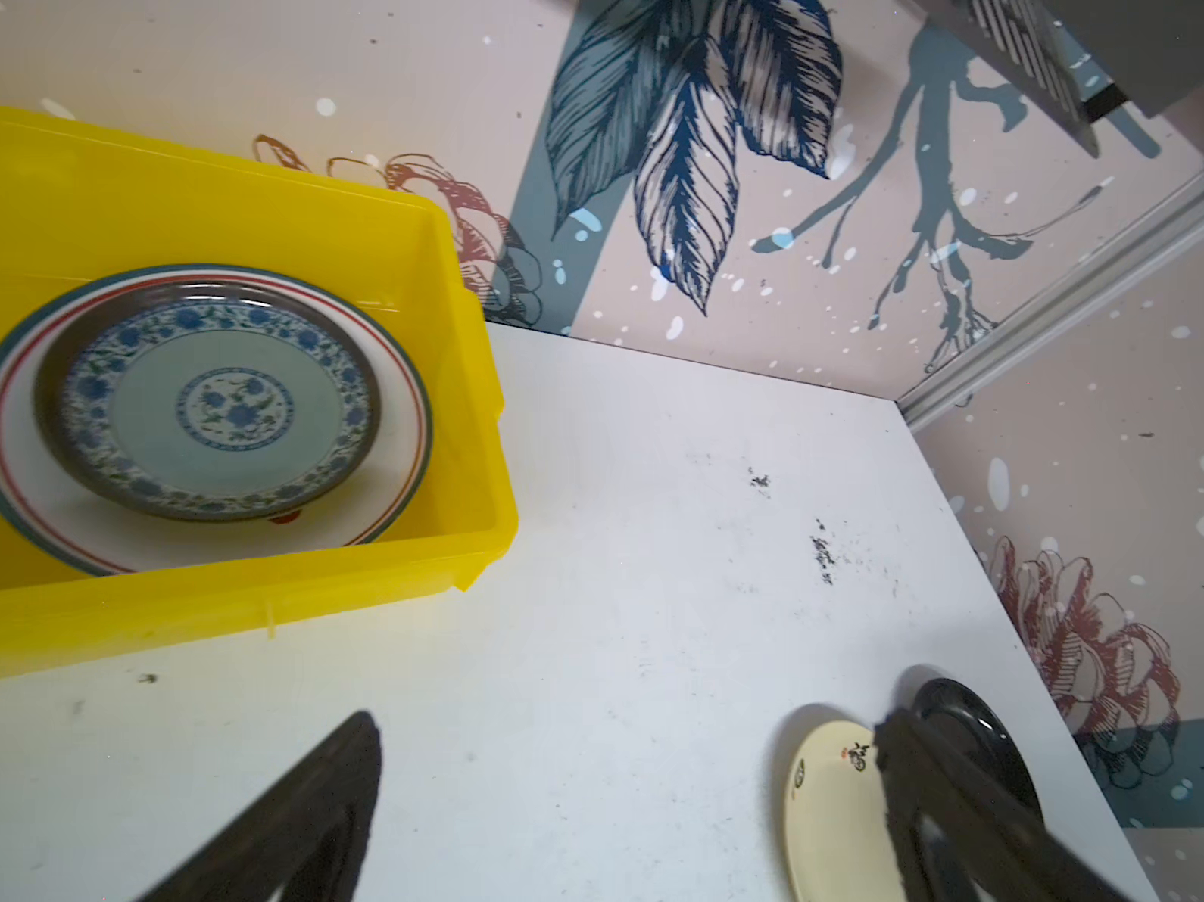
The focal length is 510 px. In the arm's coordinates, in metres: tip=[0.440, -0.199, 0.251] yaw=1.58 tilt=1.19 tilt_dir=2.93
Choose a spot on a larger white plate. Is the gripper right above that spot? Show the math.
Larger white plate: at (400, 488)
Going straight down, the gripper lands at: (404, 828)
Offset right in the image ≈ -0.047 m
Offset up in the image ≈ 0.155 m
Image right, in the arm's axes = (cos(yaw), sin(yaw)) = (cos(1.58), sin(1.58)) = (-0.009, 1.000)
Image up, in the arm's axes = (-sin(yaw), cos(yaw)) = (-1.000, -0.009)
Move = offset right × image right + offset up × image up = -0.047 × (-0.009, 1.000) + 0.155 × (-1.000, -0.009) = (-0.155, -0.048) m
Goal = tip + move = (0.440, -0.199) + (-0.155, -0.048) = (0.285, -0.247) m
Length of the move = √((-0.155)² + (-0.048)²) = 0.162 m
Lined up (within 0.02 m)? 0.162 ≥ 0.02, so no
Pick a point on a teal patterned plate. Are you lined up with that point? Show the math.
Teal patterned plate: at (217, 400)
Going straight down, the gripper lands at: (404, 828)
Offset right in the image ≈ -0.152 m
Offset up in the image ≈ 0.184 m
Image right, in the arm's axes = (cos(yaw), sin(yaw)) = (cos(1.58), sin(1.58)) = (-0.009, 1.000)
Image up, in the arm's axes = (-sin(yaw), cos(yaw)) = (-1.000, -0.009)
Move = offset right × image right + offset up × image up = -0.152 × (-0.009, 1.000) + 0.184 × (-1.000, -0.009) = (-0.183, -0.154) m
Goal = tip + move = (0.440, -0.199) + (-0.183, -0.154) = (0.257, -0.353) m
Length of the move = √((-0.183)² + (-0.154)²) = 0.239 m
Lined up (within 0.02 m)? 0.239 ≥ 0.02, so no
